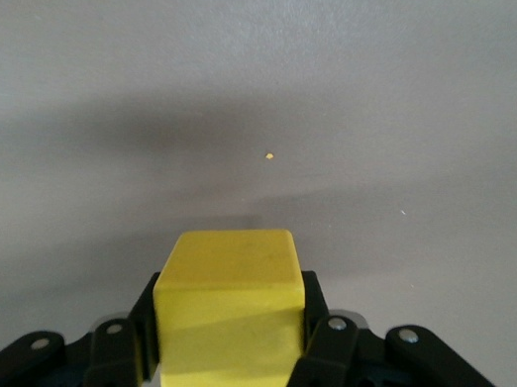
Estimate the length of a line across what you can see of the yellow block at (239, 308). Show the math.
True size ~ 4.9 cm
Edges: (155, 308), (303, 308)
Size in pixels = 303 - 155 = 148 px
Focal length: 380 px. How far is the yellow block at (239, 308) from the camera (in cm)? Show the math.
Depth = focal length * true size / size in pixels = 380 * 4.9 / 148 = 12.6 cm
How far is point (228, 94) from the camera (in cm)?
19.3
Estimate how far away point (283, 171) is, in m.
0.20
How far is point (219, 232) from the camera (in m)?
0.17
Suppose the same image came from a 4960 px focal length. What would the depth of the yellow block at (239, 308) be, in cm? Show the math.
Depth = focal length * true size / size in pixels = 4960 * 4.9 / 148 = 164.2 cm
